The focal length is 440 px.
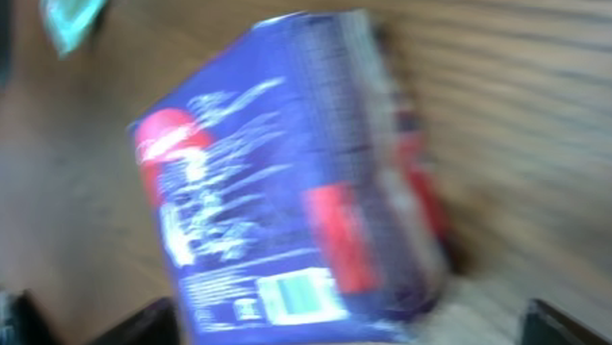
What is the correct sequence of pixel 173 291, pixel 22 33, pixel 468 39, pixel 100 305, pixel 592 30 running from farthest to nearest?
pixel 22 33 > pixel 100 305 > pixel 173 291 > pixel 468 39 > pixel 592 30

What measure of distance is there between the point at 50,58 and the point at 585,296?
0.46m

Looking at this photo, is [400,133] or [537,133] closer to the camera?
[537,133]

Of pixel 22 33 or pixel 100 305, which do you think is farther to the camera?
pixel 22 33

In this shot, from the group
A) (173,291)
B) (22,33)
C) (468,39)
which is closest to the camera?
(468,39)

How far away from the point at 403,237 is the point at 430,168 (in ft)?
0.12

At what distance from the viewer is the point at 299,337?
16.6 centimetres

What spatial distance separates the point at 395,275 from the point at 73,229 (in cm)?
37.6

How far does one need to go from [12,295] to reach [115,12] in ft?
1.24

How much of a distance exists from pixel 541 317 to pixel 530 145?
0.09 meters

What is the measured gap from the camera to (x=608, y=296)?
0.464 feet

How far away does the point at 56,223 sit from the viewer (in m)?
0.46

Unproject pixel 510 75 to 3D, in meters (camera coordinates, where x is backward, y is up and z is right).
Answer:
(-0.155, 0.036, 0.076)

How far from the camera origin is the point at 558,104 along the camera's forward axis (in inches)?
5.71

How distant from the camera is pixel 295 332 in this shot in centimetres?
16.6

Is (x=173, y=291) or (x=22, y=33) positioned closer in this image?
(x=173, y=291)

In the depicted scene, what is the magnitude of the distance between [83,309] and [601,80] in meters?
0.47

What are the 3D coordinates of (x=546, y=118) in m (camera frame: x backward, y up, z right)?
(-0.148, 0.019, 0.086)

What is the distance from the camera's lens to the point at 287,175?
6.25 inches

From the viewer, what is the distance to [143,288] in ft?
1.18

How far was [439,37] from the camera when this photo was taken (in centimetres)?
17.2

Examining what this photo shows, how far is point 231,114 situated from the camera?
17.5 cm

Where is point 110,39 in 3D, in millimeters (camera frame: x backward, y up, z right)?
(-347, 102, -148)
